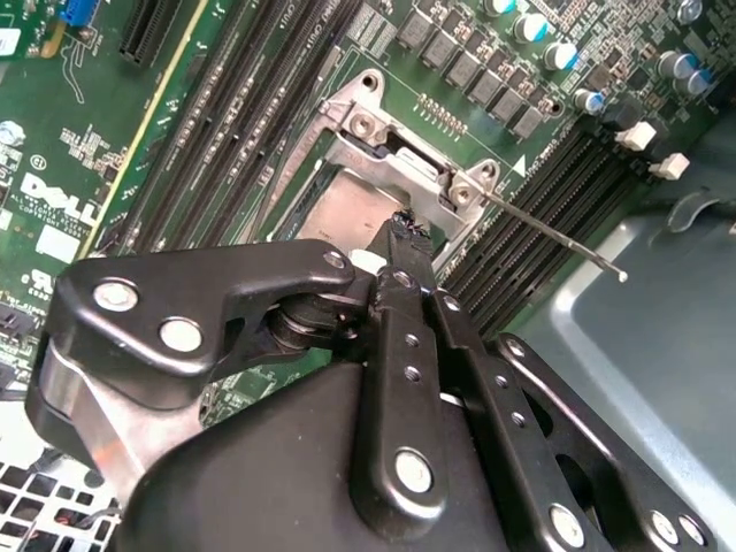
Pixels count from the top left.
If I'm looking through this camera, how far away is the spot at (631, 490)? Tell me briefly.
About 8.6 cm.

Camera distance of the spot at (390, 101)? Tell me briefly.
It's 16.0 cm away.

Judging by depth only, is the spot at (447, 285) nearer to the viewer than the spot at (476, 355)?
No

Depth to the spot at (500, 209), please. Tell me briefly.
18.4 cm or so.

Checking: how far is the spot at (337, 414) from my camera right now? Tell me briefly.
About 7.5 cm from the camera.

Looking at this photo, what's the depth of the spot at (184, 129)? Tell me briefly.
Close to 15.5 cm.

